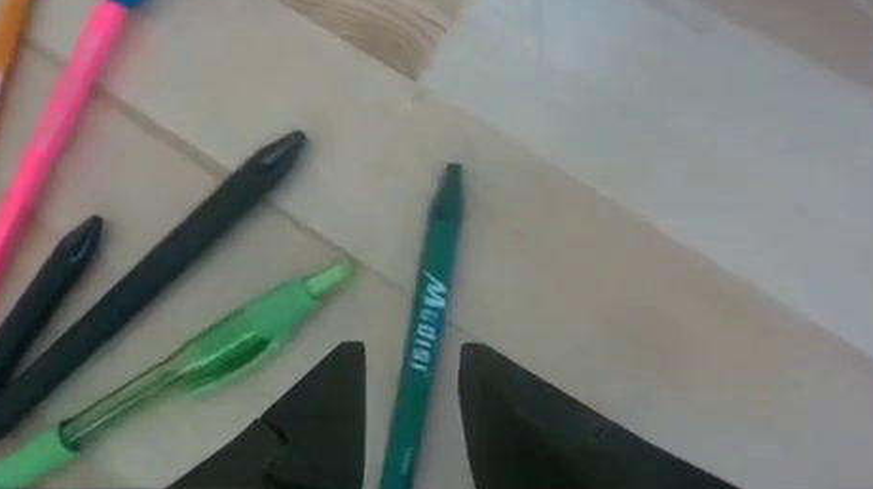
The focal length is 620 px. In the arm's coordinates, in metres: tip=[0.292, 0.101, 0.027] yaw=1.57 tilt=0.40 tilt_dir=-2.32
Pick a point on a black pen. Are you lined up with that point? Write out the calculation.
Black pen: at (253, 181)
Where the gripper would land: (449, 324)
Error right in the picture ≈ -0.049 m
Error up in the picture ≈ 0.034 m
Picture right, in the arm's axes = (cos(yaw), sin(yaw)) = (cos(1.57), sin(1.57)) = (0.001, 1.000)
Picture up, in the arm's axes = (-sin(yaw), cos(yaw)) = (-1.000, 0.001)
Move = error right · picture right + error up · picture up = -0.049 · (0.001, 1.000) + 0.034 · (-1.000, 0.001) = (-0.034, -0.049) m
Goal = tip + move = (0.292, 0.101) + (-0.034, -0.049) = (0.258, 0.052) m
Length of the move = √((-0.034)² + (-0.049)²) = 0.060 m
Lined up (within 0.02 m)? 0.060 ≥ 0.02, so no
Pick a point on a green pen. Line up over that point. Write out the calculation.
Green pen: at (435, 277)
Where the gripper would land: (449, 324)
Error right in the picture ≈ -0.003 m
Error up in the picture ≈ 0.011 m
Picture right, in the arm's axes = (cos(yaw), sin(yaw)) = (cos(1.57), sin(1.57)) = (0.001, 1.000)
Picture up, in the arm's axes = (-sin(yaw), cos(yaw)) = (-1.000, 0.001)
Move = error right · picture right + error up · picture up = -0.003 · (0.001, 1.000) + 0.011 · (-1.000, 0.001) = (-0.011, -0.003) m
Goal = tip + move = (0.292, 0.101) + (-0.011, -0.003) = (0.281, 0.098) m
Length of the move = √((-0.011)² + (-0.003)²) = 0.011 m
Lined up before moving (within 0.02 m)? 0.011 < 0.02, so yes
